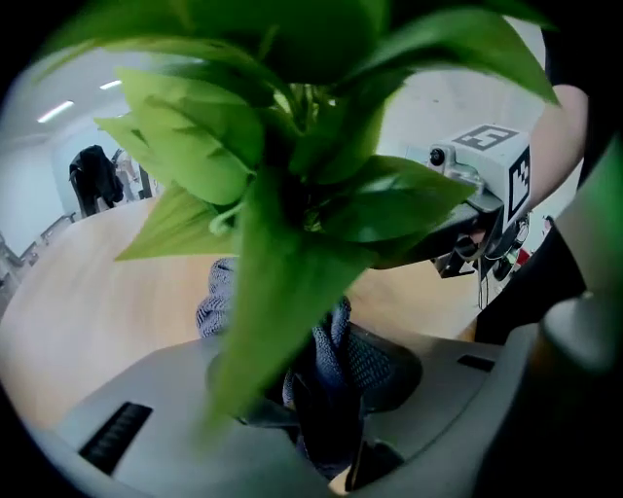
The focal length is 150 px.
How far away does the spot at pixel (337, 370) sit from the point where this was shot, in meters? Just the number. 0.076
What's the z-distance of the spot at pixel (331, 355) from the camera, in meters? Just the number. 0.078
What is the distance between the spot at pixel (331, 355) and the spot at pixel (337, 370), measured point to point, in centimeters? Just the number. 1.1
